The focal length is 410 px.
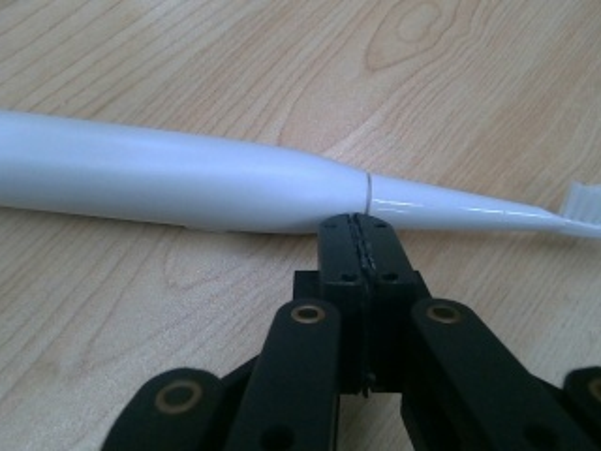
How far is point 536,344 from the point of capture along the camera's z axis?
116mm

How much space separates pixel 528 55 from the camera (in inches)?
5.99

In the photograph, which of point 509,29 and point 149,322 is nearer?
point 149,322

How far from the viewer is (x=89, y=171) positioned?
0.104 meters

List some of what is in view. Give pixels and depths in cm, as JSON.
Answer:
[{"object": "toothbrush", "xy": [143, 179], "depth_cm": 10.4}]

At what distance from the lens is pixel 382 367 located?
0.079 metres

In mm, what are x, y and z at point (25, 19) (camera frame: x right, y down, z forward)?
(-94, -70, 139)

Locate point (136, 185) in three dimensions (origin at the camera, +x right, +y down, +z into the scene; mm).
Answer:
(-42, -10, 104)

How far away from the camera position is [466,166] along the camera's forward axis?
13.4cm

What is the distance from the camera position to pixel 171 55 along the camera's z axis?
0.139 metres

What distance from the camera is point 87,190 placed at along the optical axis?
0.105m

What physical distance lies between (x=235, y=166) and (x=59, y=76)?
2.92 inches

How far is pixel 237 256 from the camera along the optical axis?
0.118 meters

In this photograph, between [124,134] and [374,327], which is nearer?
[374,327]

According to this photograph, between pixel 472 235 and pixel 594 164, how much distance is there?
0.055 meters

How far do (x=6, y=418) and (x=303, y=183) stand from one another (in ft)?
0.302

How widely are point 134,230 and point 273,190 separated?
4.3 cm

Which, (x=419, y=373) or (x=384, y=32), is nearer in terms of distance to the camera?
(x=419, y=373)
